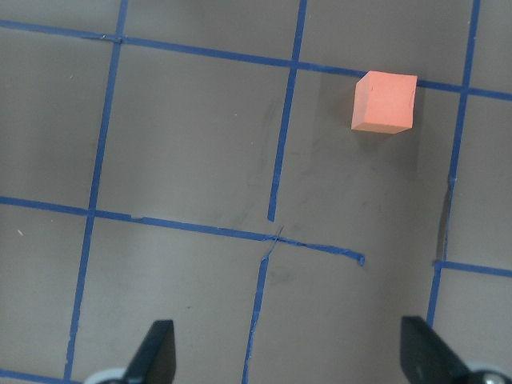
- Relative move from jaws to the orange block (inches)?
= 5.4 right, 5.7 up, 11.9 forward
